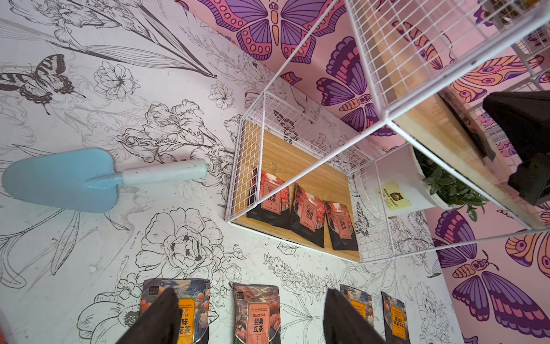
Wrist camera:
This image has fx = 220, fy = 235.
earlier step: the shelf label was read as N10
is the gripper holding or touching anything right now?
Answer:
it doesn't look like it's holding anything, the dark fingers at the bottom edge are apart.
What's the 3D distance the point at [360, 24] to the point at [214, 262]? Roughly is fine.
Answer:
approx. 29cm
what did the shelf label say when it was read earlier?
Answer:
N10
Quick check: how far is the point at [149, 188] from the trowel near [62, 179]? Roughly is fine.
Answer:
approx. 9cm
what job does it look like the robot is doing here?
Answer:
putting small packets on a rack
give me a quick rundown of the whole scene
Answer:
a white wire rack with wooden shelves stands on a surface covered in line-drawn flowers, with pink butterfly-print material behind it. small dark packets with red or orange labels sit on the lower shelf and on the surface in front. there's also a light blue trowel on the left and a leafy plant in a white pot behind the rack.
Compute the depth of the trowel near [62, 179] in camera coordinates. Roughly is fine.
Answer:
approx. 21cm
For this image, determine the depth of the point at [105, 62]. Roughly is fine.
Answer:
approx. 29cm
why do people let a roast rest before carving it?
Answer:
resting helps the meat hold on to its juices when it's cut.
